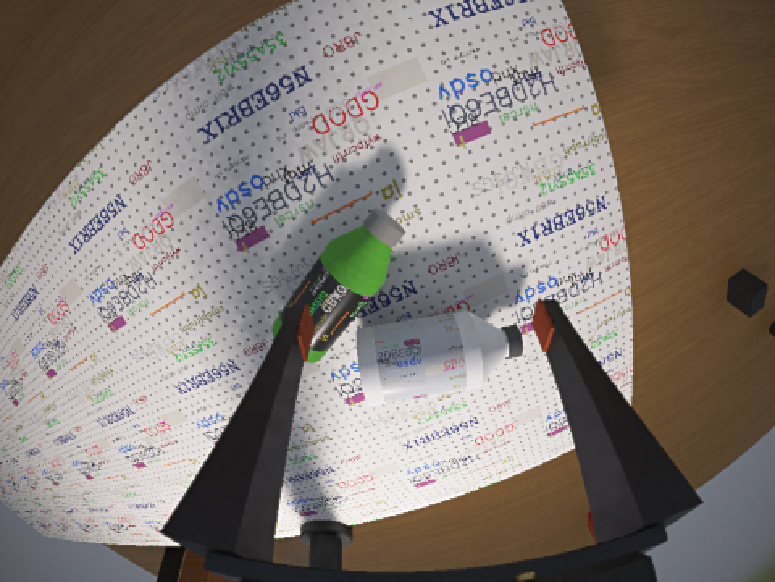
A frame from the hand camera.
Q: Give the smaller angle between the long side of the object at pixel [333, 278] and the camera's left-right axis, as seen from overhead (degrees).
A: About 52°
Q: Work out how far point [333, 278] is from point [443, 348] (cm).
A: About 10.1 cm
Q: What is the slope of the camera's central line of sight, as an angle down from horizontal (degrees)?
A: About 63°
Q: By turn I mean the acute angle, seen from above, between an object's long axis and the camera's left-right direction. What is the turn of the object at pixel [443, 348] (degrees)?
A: About 8°
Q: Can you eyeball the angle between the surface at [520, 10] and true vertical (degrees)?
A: About 90°
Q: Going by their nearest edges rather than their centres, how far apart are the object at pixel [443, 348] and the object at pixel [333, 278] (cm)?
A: About 0.9 cm
